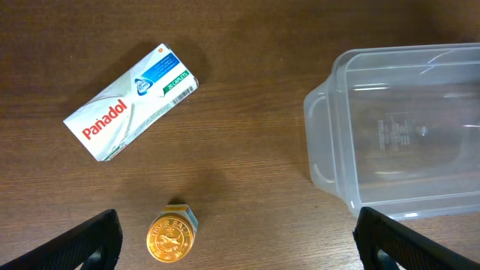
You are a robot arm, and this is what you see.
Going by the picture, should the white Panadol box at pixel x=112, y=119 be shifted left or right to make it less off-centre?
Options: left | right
right
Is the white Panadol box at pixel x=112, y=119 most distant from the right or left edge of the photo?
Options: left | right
right
